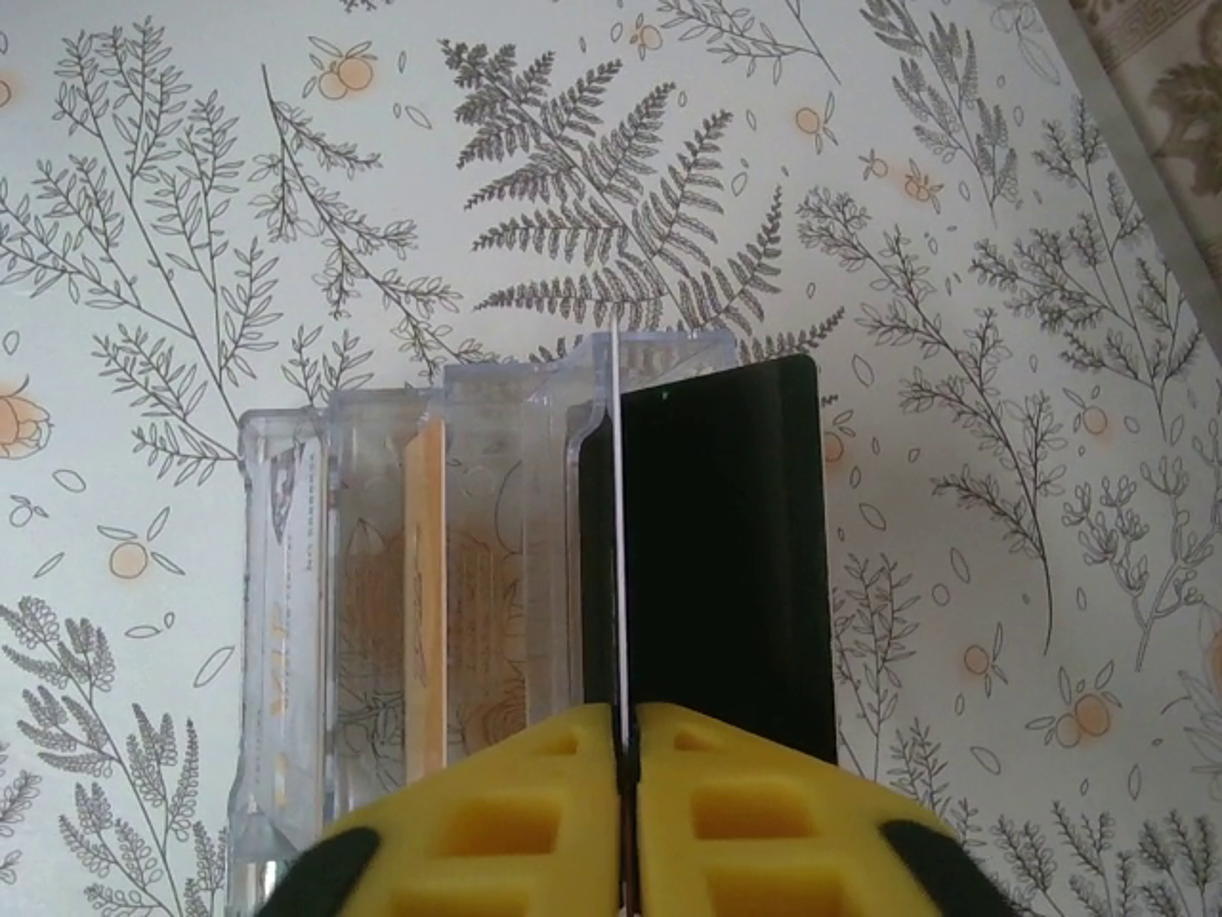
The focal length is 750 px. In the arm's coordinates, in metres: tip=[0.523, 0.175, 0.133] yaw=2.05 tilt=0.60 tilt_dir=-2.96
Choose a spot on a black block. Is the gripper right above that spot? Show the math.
Black block: at (736, 554)
Where the gripper would land: (539, 644)
Gap right in the image ≈ 0.020 m
Gap up in the image ≈ 0.023 m
Image right, in the arm's axes = (cos(yaw), sin(yaw)) = (cos(2.05), sin(2.05)) = (-0.461, 0.887)
Image up, in the arm's axes = (-sin(yaw), cos(yaw)) = (-0.887, -0.461)
Move = gap right × image right + gap up × image up = 0.020 × (-0.461, 0.887) + 0.023 × (-0.887, -0.461) = (-0.030, 0.007) m
Goal = tip + move = (0.523, 0.175) + (-0.030, 0.007) = (0.493, 0.182) m
Length of the move = √((-0.030)² + 0.007²) = 0.031 m
Lined up (within 0.02 m)? 0.031 ≥ 0.02, so no
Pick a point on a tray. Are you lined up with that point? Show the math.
Tray: at (289, 575)
Where the gripper would land: (539, 644)
Gap right in the image ≈ -0.059 m
Gap up in the image ≈ 0.021 m
Image right, in the arm's axes = (cos(yaw), sin(yaw)) = (cos(2.05), sin(2.05)) = (-0.461, 0.887)
Image up, in the arm's axes = (-sin(yaw), cos(yaw)) = (-0.887, -0.461)
Move = gap right × image right + gap up × image up = -0.059 × (-0.461, 0.887) + 0.021 × (-0.887, -0.461) = (0.009, -0.062) m
Goal = tip + move = (0.523, 0.175) + (0.009, -0.062) = (0.532, 0.113) m
Length of the move = √(0.009² + (-0.062)²) = 0.063 m
Lined up (within 0.02 m)? 0.063 ≥ 0.02, so no
